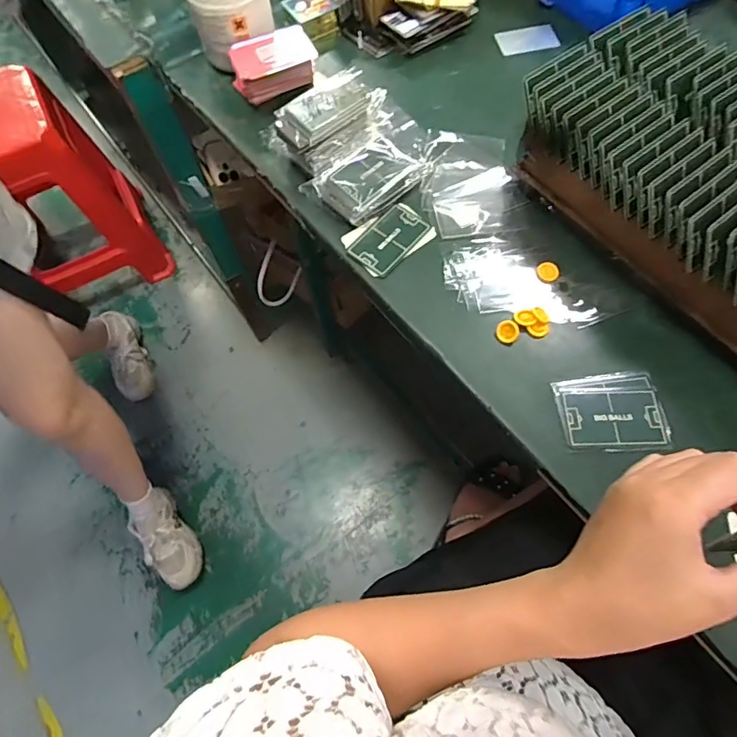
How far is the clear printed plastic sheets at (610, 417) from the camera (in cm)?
42.4
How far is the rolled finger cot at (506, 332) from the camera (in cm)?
45.7
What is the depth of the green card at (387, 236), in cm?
50.7
